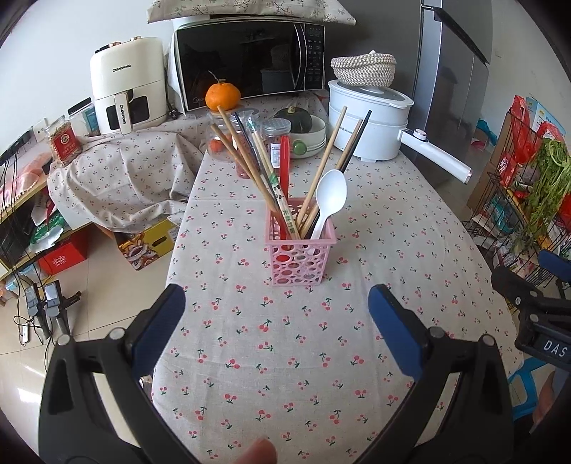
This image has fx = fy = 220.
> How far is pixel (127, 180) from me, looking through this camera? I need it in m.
0.511 m
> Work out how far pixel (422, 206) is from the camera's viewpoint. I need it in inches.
16.0 in
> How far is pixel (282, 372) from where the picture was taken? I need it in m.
0.213 m
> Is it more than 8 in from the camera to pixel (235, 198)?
yes
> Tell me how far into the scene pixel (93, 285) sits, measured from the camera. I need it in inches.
23.5 in
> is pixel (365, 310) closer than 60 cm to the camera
yes
